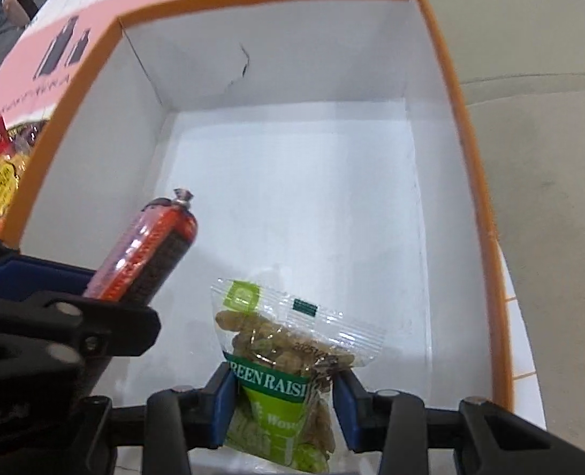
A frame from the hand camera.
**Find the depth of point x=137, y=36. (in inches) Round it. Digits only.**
10

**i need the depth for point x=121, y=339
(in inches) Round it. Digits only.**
4

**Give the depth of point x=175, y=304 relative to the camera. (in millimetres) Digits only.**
251

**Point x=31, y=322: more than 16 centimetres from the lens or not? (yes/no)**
no

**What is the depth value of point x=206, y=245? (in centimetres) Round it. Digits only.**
27

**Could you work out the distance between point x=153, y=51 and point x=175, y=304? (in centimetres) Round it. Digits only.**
19

